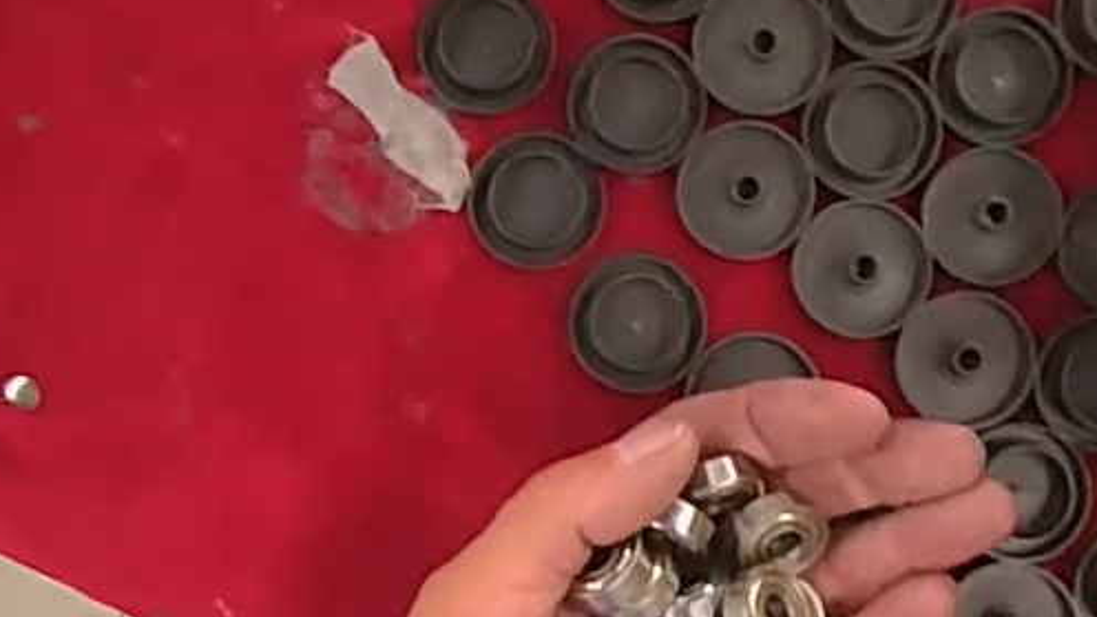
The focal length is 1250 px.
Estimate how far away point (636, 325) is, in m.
0.304
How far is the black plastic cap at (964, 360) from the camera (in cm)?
30.5
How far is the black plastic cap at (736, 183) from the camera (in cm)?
30.5
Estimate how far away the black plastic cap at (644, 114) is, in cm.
30.4
